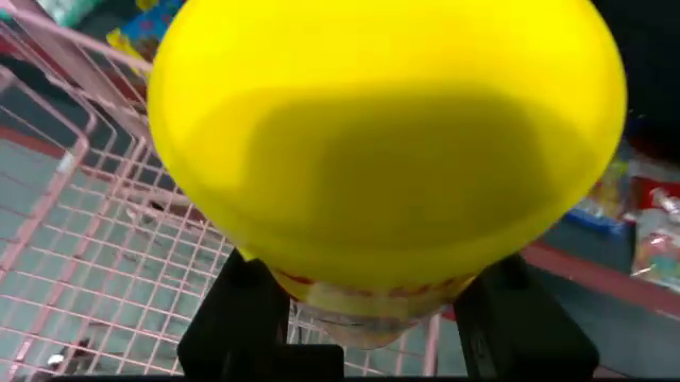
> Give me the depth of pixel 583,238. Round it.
0.52 metres
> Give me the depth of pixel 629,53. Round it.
0.52 metres
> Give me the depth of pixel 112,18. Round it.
0.54 metres
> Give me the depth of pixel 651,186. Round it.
0.54 metres
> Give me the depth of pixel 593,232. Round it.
0.52 metres
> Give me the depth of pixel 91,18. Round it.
0.54 metres
